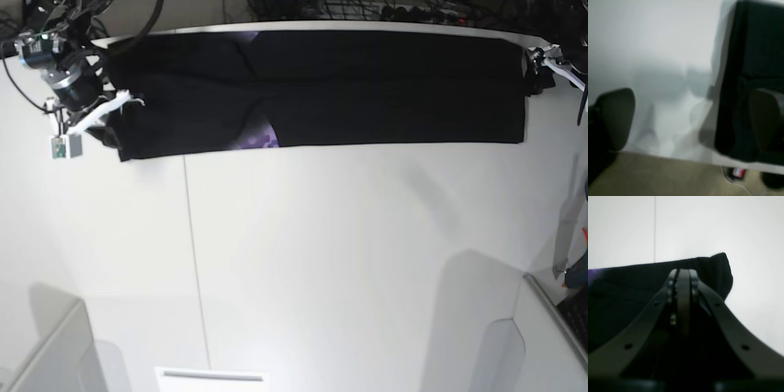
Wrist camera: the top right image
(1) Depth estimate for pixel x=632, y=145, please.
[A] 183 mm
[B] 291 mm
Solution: [A] 183 mm
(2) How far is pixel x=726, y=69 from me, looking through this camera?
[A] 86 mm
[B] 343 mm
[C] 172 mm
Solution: [C] 172 mm
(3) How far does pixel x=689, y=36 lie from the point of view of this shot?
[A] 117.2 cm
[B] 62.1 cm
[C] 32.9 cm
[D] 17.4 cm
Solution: [D] 17.4 cm
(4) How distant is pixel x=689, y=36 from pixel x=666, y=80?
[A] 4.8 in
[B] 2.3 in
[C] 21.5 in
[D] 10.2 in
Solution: [B] 2.3 in
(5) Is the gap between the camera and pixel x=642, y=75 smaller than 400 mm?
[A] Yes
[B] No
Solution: [A] Yes
